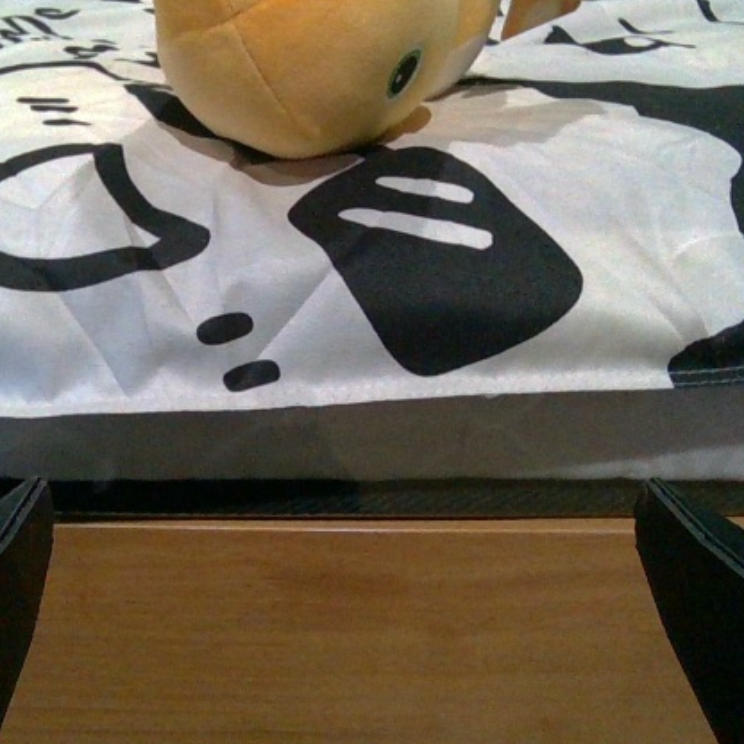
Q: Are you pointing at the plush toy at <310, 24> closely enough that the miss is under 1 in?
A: no
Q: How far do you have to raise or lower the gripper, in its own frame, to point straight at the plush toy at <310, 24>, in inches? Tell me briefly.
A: Move the gripper 1.9 in up.
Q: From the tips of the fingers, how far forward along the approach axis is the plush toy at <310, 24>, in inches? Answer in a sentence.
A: The fingertips would draw level with the plush toy at <310, 24> after a forward move of 5.7 in.
